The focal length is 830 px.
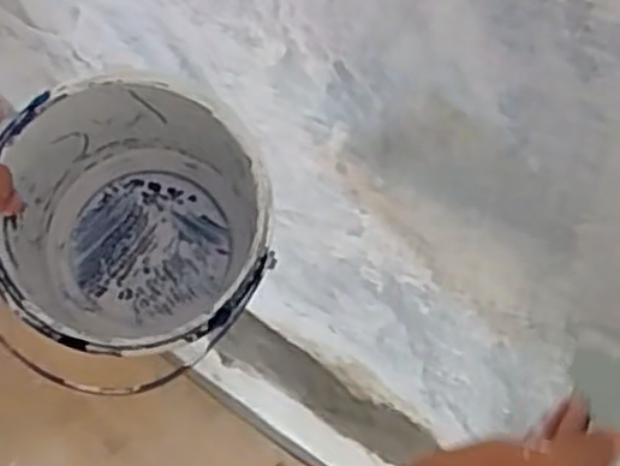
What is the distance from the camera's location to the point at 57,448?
156.6 centimetres

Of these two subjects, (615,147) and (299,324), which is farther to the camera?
(299,324)

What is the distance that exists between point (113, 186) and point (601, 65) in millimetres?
365

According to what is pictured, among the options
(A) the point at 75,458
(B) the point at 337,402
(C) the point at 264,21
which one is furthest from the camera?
(A) the point at 75,458

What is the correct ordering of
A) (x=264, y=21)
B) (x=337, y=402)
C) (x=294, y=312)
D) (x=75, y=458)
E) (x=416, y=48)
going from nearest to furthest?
(x=416, y=48) < (x=264, y=21) < (x=294, y=312) < (x=337, y=402) < (x=75, y=458)

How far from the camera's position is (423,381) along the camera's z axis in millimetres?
876

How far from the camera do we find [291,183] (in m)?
0.74

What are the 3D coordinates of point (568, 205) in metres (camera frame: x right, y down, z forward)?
(0.159, -0.017, 0.507)

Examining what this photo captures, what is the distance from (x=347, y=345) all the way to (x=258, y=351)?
1.011 ft

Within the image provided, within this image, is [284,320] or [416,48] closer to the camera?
[416,48]

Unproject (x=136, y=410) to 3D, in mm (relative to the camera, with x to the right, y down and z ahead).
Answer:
(-331, 338, 1609)

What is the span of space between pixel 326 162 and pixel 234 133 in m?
0.21

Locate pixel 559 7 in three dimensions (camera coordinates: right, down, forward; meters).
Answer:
(0.121, -0.110, 0.402)

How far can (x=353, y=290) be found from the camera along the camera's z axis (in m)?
0.82

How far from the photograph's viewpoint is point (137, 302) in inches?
24.14

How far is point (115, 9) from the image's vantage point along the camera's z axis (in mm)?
727

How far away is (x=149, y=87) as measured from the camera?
475 millimetres

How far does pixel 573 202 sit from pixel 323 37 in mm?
194

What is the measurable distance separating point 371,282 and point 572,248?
269 millimetres

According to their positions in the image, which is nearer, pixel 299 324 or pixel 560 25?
pixel 560 25

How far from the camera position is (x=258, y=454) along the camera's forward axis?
1.54m

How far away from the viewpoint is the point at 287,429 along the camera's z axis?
1.44 m

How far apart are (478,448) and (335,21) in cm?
27.6
